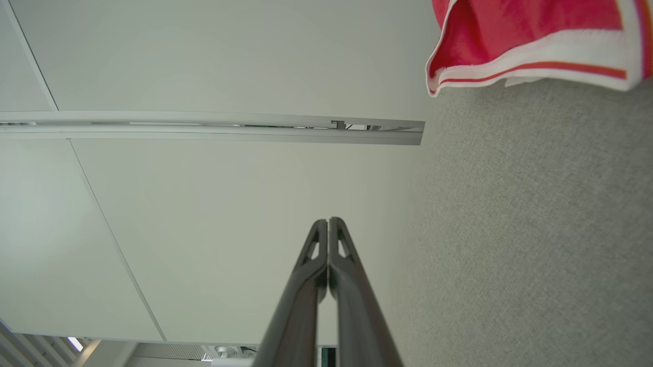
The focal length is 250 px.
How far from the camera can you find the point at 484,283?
204 mm

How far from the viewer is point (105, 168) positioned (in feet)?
1.93

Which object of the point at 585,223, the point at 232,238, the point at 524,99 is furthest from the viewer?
the point at 232,238

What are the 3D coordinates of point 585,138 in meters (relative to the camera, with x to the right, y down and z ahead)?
(0.139, -0.023, 0.127)

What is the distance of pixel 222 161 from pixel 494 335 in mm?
571

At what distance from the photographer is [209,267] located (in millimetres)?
737

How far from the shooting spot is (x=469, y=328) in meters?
0.22

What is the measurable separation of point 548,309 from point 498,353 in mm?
66

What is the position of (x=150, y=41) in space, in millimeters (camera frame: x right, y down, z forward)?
(-340, -275, 478)

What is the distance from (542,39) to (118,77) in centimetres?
67.3

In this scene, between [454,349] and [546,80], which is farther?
[454,349]

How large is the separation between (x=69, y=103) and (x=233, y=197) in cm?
40.7

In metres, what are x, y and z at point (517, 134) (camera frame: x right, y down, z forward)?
(0.138, -0.034, 0.176)

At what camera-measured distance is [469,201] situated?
0.762 feet

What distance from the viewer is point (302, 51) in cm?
50.0

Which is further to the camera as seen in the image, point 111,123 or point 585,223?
point 111,123

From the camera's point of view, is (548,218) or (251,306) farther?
(251,306)

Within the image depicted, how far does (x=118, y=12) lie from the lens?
45.1cm

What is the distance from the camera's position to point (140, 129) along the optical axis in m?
0.54

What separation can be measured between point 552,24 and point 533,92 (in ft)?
0.16

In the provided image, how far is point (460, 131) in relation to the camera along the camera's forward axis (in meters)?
0.26

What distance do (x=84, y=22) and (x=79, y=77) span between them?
11.3cm

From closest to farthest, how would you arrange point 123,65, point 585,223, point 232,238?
point 585,223
point 123,65
point 232,238
